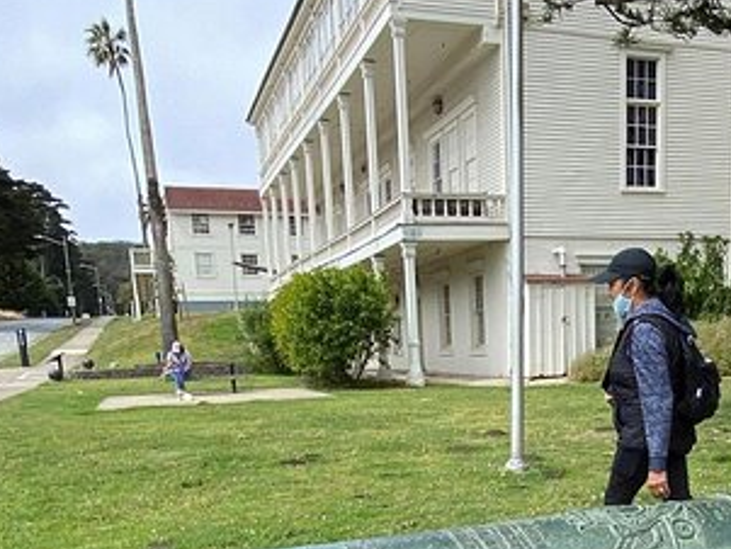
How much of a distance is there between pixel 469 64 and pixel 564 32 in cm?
242

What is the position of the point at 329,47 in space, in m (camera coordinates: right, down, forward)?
(-0.86, -6.16, 23.31)

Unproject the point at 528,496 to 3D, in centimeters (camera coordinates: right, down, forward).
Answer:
(115, 155, 575)

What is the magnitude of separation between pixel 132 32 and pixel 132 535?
2225 cm

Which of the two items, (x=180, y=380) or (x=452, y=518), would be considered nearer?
(x=452, y=518)

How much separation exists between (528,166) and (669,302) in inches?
527

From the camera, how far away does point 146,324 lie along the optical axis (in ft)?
141

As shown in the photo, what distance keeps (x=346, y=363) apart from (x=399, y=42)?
6128mm

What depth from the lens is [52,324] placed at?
69690mm

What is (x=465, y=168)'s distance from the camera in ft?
63.5

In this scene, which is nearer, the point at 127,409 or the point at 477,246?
the point at 127,409

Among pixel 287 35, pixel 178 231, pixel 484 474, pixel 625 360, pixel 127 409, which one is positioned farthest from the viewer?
pixel 178 231

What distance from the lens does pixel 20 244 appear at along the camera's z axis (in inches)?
2976

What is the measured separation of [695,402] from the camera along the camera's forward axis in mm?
3400

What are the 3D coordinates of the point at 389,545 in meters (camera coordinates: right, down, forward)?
(0.06, 0.57, 1.80)

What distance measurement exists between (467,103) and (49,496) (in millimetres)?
13600

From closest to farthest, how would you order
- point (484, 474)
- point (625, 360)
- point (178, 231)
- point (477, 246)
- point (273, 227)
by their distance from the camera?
point (625, 360) → point (484, 474) → point (477, 246) → point (273, 227) → point (178, 231)

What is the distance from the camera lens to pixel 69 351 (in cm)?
3686

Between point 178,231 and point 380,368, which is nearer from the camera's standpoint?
point 380,368

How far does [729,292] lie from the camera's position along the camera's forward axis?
655 inches

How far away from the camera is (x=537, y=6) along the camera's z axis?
16.4 metres

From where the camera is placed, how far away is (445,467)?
7191 mm

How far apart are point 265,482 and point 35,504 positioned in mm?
1687
